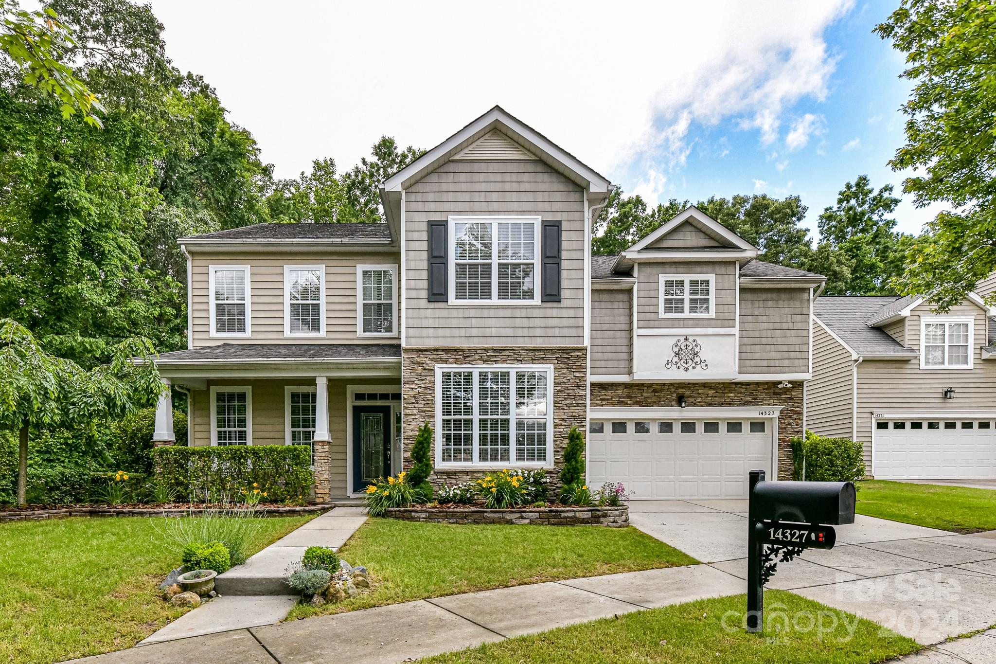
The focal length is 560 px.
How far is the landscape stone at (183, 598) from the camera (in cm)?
555.1
